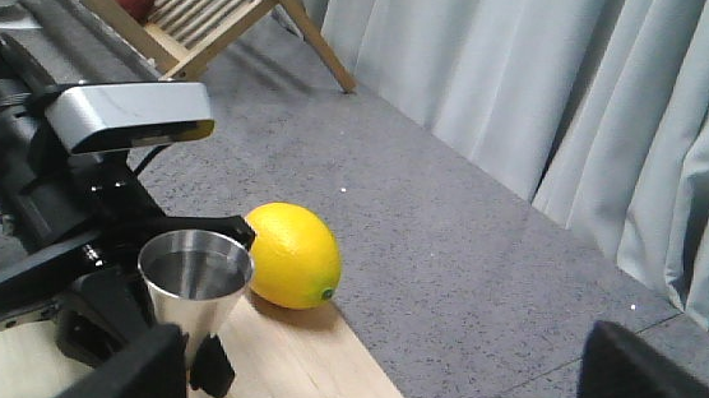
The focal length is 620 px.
- tool tip to the lemon, distance please
Use meters. Round it. Just the number.
= 0.29
- Left or right of the gripper: the jigger?
= left
- What's the range from the camera to the jigger? Use meters. Round it. Just the number.
= 0.27
